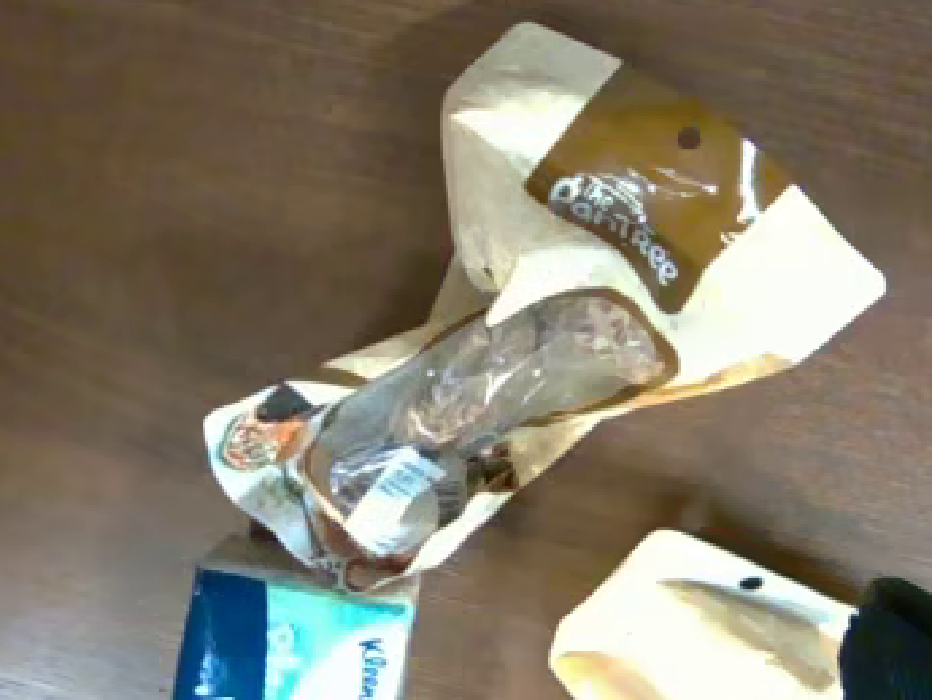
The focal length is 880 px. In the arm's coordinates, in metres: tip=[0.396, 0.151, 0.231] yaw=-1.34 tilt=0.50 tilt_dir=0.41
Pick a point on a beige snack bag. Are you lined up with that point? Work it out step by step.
Beige snack bag: pixel (655, 277)
Going straight down, the gripper lands at: (473, 444)
Gap right in the image: about 0.061 m
Gap up in the image: about 0.057 m
Image right, in the arm's axes = (cos(yaw), sin(yaw)) = (cos(-1.34), sin(-1.34)) = (0.229, -0.973)
Image up, in the arm's axes = (-sin(yaw), cos(yaw)) = (0.973, 0.229)
Move = gap right * image right + gap up * image up = 0.061 * (0.229, -0.973) + 0.057 * (0.973, 0.229) = (0.069, -0.046) m
New position = tip + move = (0.396, 0.151) + (0.069, -0.046) = (0.465, 0.105) m
Distance to move = sqrt(0.069^2 + (-0.046)^2) = 0.083 m
Lined up (within 0.02 m)? 0.083 >= 0.02, so no
